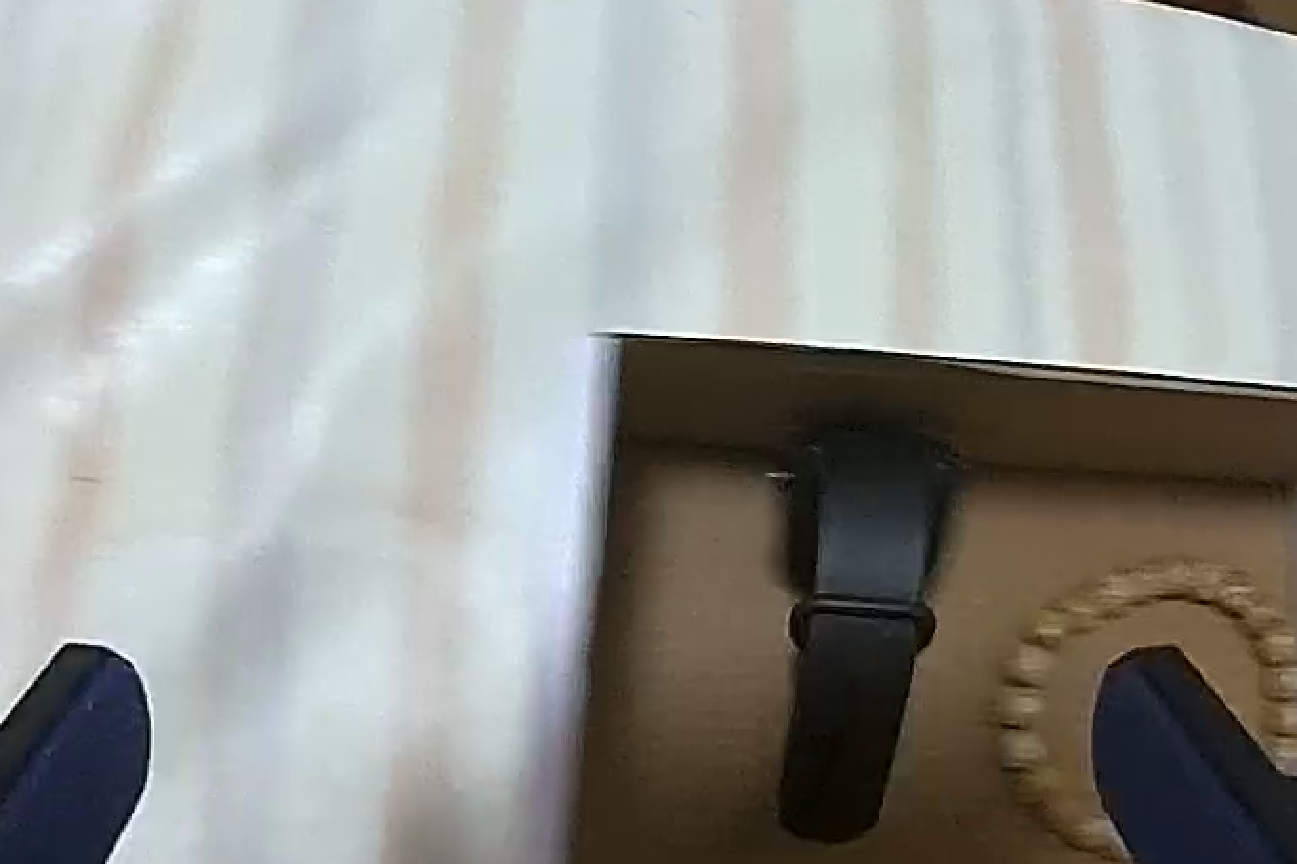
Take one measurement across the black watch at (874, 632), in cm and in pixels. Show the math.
True span ~ 2.4 cm
Endpoints: (787, 631), (932, 634)
Span in the image = sqrt((932 - 787)**2 + (634 - 631)**2) = 145 px
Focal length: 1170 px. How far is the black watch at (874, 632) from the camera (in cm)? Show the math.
Distance from the camera = focal length * true span / span in the image = 1170 * 2.4 / 145 = 19.4 cm
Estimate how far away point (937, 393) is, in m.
0.188
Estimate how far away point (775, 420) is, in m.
0.209
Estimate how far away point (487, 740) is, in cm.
21.8
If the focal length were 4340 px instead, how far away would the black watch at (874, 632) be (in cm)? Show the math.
Distance from the camera = focal length * true span / span in the image = 4340 * 2.4 / 145 = 71.8 cm
